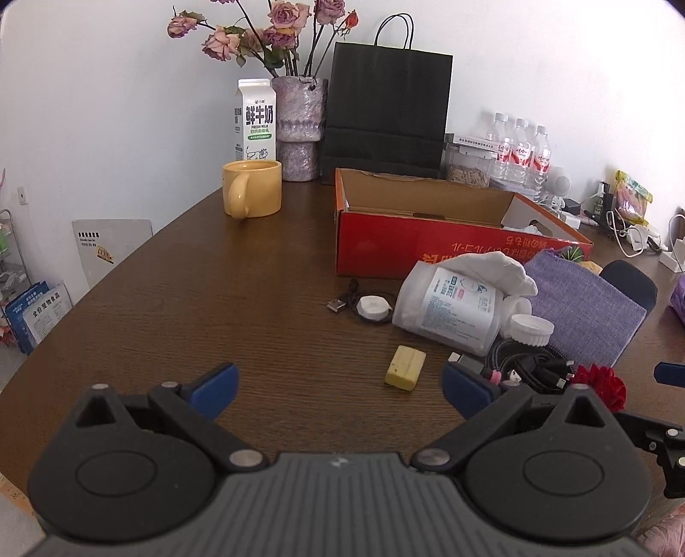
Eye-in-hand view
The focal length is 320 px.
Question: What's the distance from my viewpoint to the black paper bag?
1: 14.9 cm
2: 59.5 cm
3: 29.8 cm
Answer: 2

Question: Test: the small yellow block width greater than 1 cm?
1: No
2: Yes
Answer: 2

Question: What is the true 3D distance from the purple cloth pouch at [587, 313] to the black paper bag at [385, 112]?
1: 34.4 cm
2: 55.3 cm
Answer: 2

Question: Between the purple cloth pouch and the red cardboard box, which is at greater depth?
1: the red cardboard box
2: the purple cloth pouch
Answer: 1

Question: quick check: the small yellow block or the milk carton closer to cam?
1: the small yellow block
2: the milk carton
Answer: 1

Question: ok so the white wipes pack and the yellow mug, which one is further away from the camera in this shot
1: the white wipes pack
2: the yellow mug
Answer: 2

